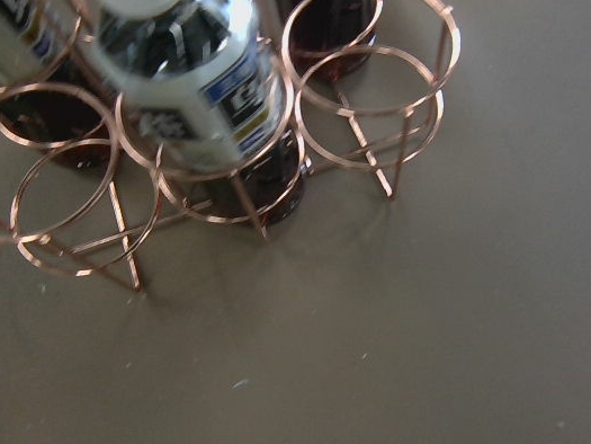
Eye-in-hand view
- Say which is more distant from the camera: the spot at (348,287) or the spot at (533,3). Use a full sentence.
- Measured from the camera, the farther of the spot at (348,287) and the spot at (533,3) is the spot at (533,3).
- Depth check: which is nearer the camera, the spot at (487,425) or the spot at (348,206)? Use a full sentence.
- Between the spot at (487,425) and the spot at (348,206), the lens is nearest to the spot at (487,425).
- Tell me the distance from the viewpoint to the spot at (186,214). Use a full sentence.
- The spot at (186,214) appears at a camera distance of 360 millimetres.
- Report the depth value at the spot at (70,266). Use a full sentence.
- Looking through the camera, the spot at (70,266) is about 357 millimetres away.
